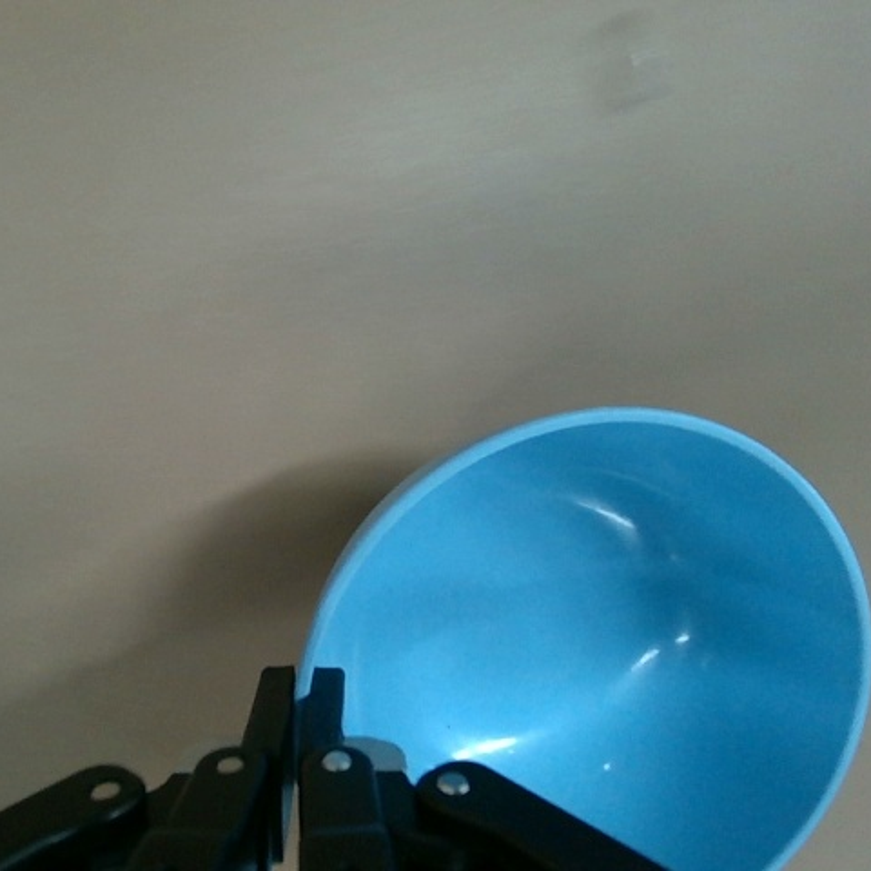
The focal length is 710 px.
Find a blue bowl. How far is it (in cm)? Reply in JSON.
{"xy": [605, 606], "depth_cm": 18.9}
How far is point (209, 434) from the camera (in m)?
0.212
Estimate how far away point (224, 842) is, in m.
0.091
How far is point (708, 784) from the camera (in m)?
0.167
